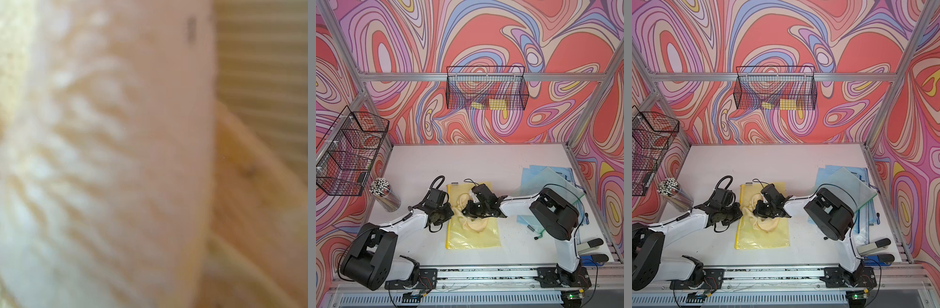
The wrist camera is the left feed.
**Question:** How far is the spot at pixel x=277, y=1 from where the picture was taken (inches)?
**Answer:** 2.2 inches

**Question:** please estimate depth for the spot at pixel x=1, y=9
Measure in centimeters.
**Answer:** 4.5 centimeters

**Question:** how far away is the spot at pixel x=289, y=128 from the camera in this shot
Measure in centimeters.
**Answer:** 6.1 centimeters

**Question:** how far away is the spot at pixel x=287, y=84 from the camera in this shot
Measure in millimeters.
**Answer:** 59 millimeters

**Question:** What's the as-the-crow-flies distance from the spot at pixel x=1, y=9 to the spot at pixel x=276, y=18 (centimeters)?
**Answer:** 4.4 centimeters

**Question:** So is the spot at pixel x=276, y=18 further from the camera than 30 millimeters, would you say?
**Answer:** yes

